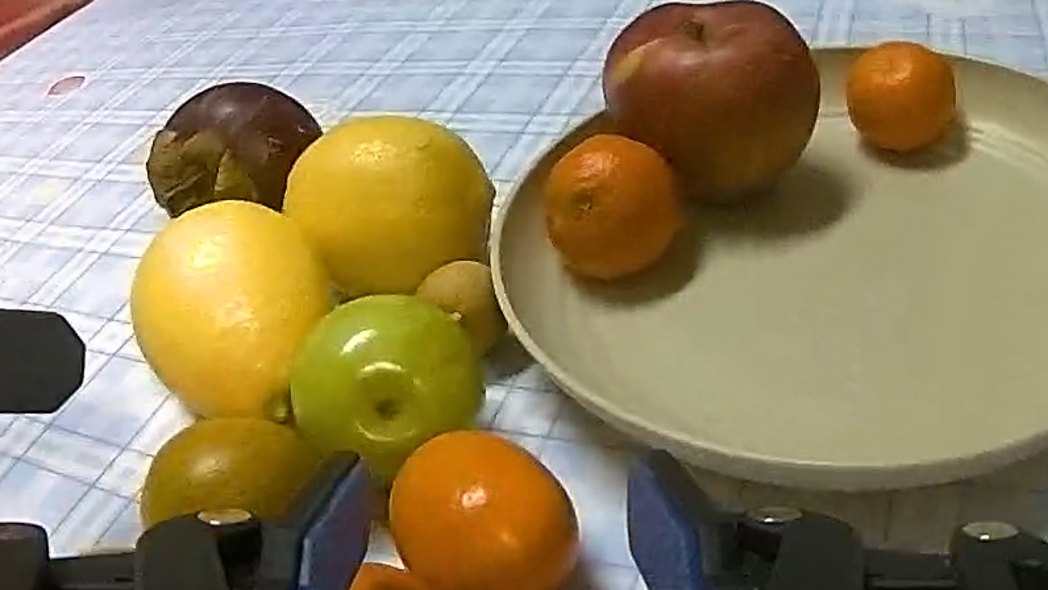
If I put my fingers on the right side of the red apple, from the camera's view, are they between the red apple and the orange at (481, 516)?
No
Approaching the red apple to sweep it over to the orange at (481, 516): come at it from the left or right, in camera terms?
Right
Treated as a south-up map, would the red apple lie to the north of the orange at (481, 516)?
No
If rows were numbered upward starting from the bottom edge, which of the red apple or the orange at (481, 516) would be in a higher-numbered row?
The red apple
